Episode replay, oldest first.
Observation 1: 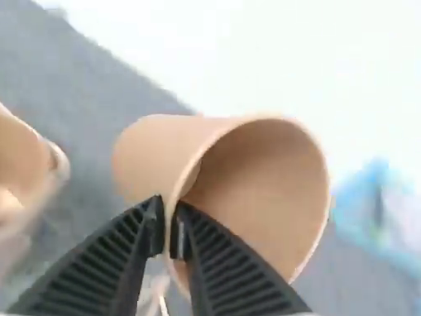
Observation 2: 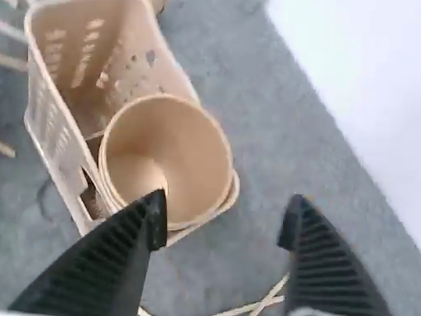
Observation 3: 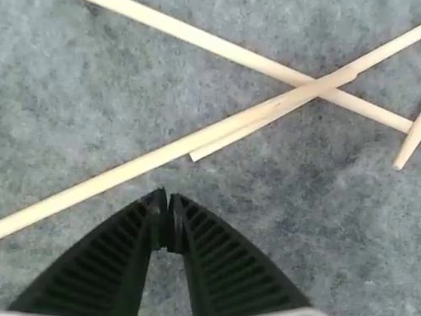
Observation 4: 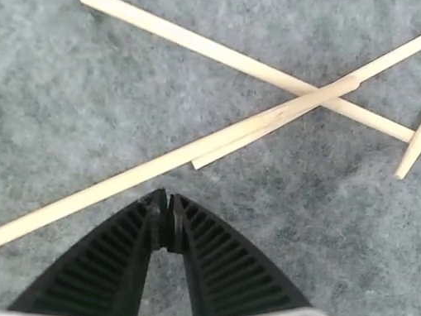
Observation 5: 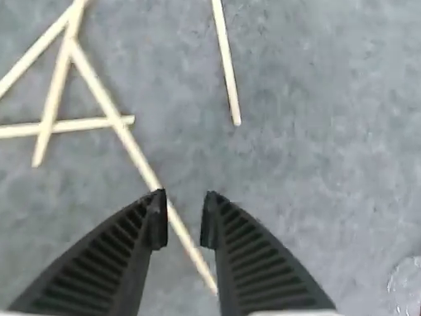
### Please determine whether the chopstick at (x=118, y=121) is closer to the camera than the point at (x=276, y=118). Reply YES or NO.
YES

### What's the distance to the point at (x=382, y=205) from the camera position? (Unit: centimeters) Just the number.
32.1

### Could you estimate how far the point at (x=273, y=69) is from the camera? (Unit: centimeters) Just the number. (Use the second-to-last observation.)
14.9

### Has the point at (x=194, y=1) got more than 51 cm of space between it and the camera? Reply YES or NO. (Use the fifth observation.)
NO

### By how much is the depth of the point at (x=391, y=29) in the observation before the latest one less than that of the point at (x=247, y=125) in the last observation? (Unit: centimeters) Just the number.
10.5

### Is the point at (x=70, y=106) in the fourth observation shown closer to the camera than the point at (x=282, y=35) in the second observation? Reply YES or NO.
YES

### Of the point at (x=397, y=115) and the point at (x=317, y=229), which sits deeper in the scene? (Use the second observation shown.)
point at (x=397, y=115)

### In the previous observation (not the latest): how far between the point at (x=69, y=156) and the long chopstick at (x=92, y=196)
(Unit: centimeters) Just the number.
1.6

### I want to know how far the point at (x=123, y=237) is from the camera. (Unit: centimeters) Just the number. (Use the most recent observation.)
10.7

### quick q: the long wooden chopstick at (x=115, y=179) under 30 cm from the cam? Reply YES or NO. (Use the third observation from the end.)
YES

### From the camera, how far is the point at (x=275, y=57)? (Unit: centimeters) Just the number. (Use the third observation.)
15.1

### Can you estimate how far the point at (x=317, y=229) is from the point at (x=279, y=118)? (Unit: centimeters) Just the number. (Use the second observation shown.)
37.4

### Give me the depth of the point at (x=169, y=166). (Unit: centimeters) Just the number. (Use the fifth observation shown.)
25.2

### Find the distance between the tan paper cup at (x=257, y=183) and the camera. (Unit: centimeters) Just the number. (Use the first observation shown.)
20.3

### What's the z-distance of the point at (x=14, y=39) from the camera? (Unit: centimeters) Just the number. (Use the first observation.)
48.9

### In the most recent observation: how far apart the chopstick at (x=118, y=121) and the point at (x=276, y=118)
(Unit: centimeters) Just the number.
11.6

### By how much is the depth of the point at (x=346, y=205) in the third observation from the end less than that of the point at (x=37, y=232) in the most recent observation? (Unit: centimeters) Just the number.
6.0

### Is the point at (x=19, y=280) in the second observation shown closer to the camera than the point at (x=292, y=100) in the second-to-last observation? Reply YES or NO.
NO

